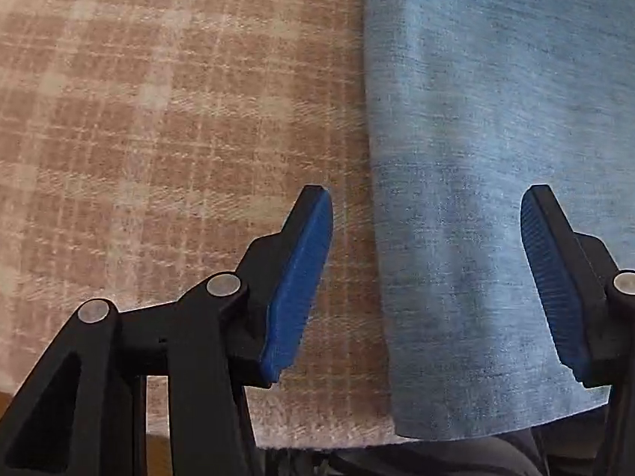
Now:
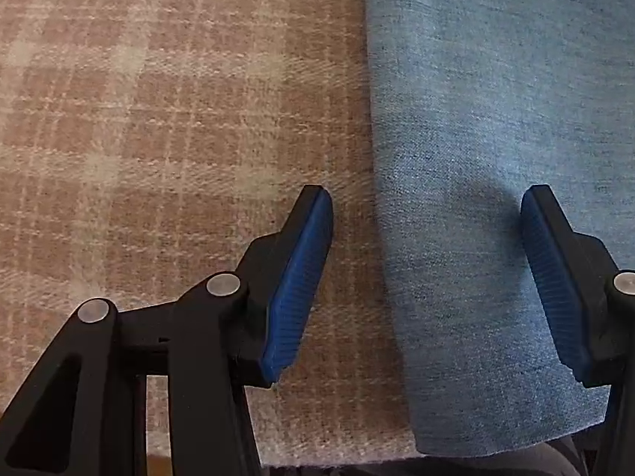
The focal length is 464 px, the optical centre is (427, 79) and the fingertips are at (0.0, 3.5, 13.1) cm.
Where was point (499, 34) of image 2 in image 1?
[480, 82]
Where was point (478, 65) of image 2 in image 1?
[462, 110]
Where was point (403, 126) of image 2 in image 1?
[397, 167]
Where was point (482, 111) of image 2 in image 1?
[466, 149]
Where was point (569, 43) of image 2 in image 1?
[542, 91]
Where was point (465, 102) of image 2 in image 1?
[451, 143]
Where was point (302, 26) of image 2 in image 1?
[307, 73]
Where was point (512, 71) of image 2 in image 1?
[492, 114]
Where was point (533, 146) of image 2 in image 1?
[512, 178]
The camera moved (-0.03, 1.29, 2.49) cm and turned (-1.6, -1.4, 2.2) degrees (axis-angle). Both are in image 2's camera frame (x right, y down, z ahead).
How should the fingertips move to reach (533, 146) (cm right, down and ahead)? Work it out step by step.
Same point in image 1: (512, 178)
Lens distortion: too large to triangulate
Depth ~ 14.1 cm
Right of the camera = (x - centre x) * depth / focal length = (533 - 427) * 14.1 / 464 = 3.2 cm
Down from the camera = (y - centre y) * depth / focal length = (146 - 79) * 14.1 / 464 = 2.0 cm
Offset = (right, down, depth) - fingertips = (3.2, 2.0, 14.1) - (0.0, 3.5, 13.1) = (3.2, -1.5, 1.0) cm
Between the fingers? maybe
